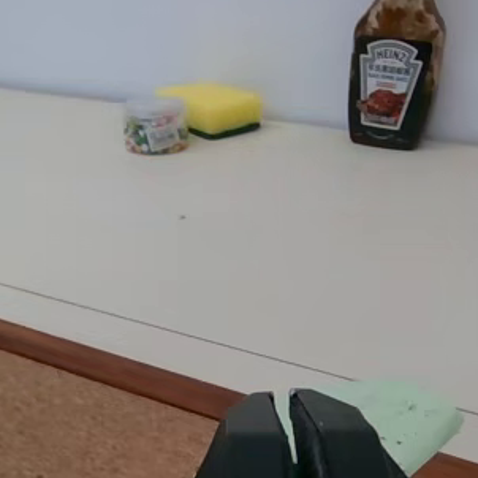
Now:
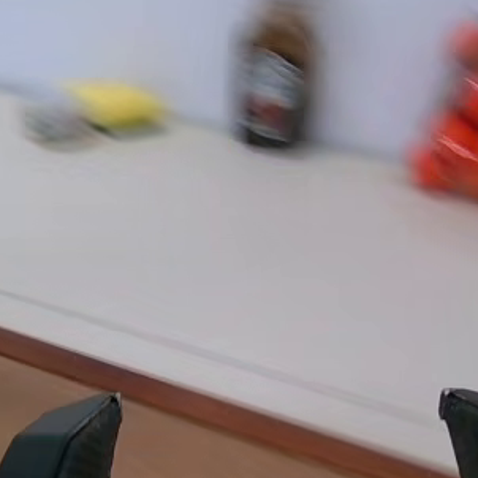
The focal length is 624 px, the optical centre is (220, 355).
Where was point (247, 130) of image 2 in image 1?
[363, 129]
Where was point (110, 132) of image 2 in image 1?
[209, 136]
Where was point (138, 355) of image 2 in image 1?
hidden
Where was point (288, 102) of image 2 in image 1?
[413, 94]
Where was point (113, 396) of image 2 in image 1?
on the gripper
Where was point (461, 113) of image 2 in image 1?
out of view
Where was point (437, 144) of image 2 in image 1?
out of view
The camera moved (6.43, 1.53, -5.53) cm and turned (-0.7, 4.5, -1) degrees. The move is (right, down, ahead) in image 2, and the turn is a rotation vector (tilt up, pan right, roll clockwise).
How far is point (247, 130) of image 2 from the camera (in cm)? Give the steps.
Same point in image 1: (363, 129)
Lens distortion: small
Without the rotation = (363, 129) rotated by (0.7, -4.5, 1) degrees = (317, 126)
Parallax in x = 317 − 247 = 70 px
Pixels from centre = 317 − 220 = 97 px
Depth = (focal length × move right − pixels from centre × move ahead) / parallax = (624 × 6.43 − 97 × (-5.53)) / 70 = (4012.32 − (-536.41)) / 70 = 4548.73 / 70 = 65.0 cm
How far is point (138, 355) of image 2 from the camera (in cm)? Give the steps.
Same point in image 1: hidden, so can't triangulate
Depth ≈ 33.0 cm
